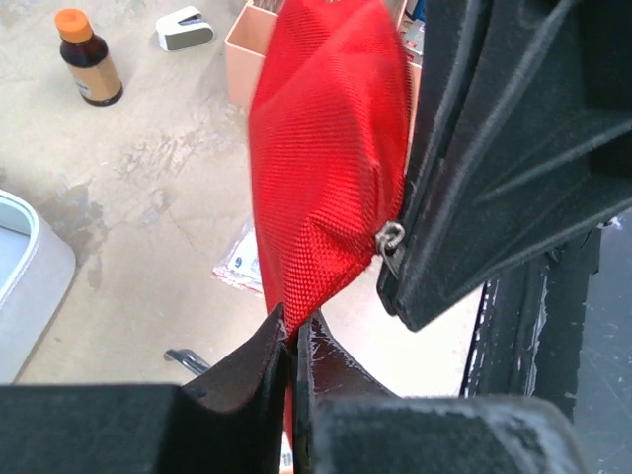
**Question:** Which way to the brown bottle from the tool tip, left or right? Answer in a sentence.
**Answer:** The brown bottle lies to the gripper's left.

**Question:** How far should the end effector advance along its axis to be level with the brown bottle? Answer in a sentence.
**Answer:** Along the gripper's pointing direction, the brown bottle lies ahead of the fingertips by 338 mm.

